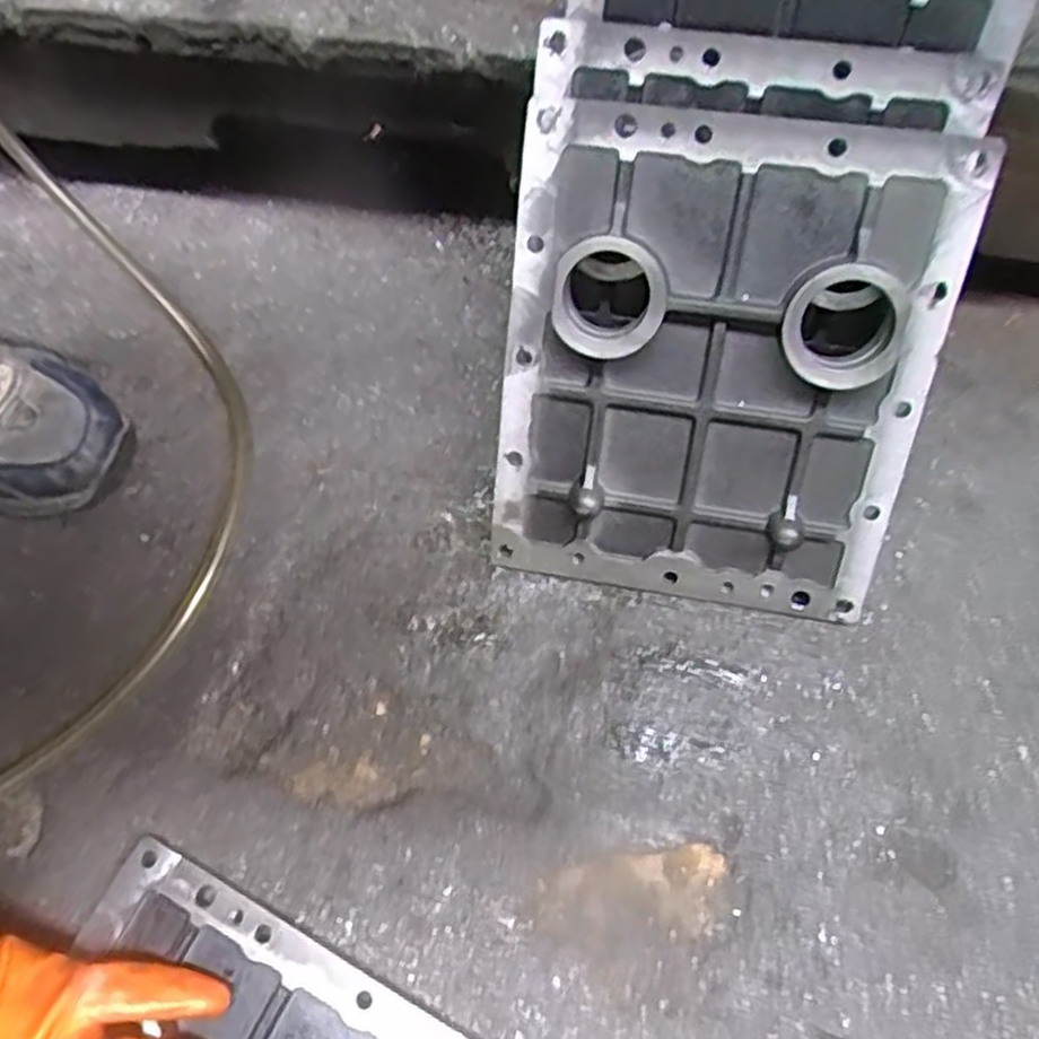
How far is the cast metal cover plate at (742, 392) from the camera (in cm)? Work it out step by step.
Edge pixels: (766, 117), (712, 602)
True size: about 25.9 cm
Apparent size = sqrt((766 - 712)^2 + (602 - 117)^2) = 488 px
Focal length: about 850 px
Depth = focal length * true size / apparent size = 850 * 25.9 / 488 = 45.1 cm
